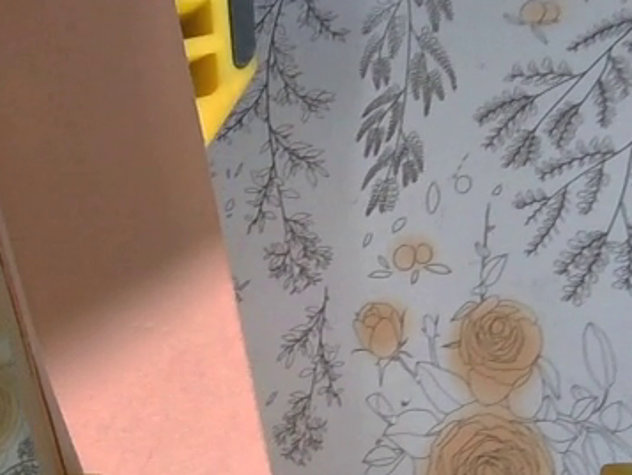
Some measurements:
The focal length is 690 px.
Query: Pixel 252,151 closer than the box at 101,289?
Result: Nope.
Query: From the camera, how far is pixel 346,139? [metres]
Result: 0.255 m.
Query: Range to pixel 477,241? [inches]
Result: 9.1 in.
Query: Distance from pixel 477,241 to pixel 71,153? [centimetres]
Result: 14.9 cm.
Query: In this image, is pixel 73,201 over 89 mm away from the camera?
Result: Yep.
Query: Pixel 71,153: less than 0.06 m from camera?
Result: Nope.
